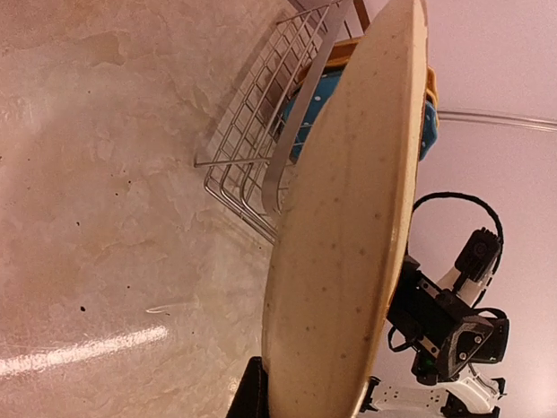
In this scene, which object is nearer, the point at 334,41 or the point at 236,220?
the point at 334,41

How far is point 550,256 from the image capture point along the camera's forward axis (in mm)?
636

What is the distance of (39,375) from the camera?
6.77 inches

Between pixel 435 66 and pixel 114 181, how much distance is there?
0.636 metres

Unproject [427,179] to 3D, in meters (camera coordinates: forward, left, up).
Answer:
(0.849, -0.431, 0.085)

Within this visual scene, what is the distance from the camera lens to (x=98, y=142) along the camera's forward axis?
20.8 centimetres

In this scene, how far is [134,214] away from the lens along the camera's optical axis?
246mm

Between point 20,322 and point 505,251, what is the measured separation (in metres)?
0.977

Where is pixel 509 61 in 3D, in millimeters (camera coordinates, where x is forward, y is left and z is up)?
(449, -440, 284)

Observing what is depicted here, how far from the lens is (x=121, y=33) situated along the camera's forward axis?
0.205 m

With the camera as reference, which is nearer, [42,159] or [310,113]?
[42,159]

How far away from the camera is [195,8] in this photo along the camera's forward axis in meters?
0.261

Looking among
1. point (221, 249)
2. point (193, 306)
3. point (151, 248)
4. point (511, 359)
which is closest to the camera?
point (151, 248)

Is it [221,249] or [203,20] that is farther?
[221,249]

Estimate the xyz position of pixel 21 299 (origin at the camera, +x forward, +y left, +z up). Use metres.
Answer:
(0.164, 0.180, -0.062)

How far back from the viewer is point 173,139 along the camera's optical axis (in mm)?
271

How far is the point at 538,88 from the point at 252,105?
2.080ft

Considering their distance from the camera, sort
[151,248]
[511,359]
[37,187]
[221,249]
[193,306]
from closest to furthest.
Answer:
1. [37,187]
2. [151,248]
3. [193,306]
4. [221,249]
5. [511,359]

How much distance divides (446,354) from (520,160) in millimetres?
717

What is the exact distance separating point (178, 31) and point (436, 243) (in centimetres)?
82.5

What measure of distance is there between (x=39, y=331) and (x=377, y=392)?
73.7 cm

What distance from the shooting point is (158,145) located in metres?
0.258

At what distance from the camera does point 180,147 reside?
280 mm
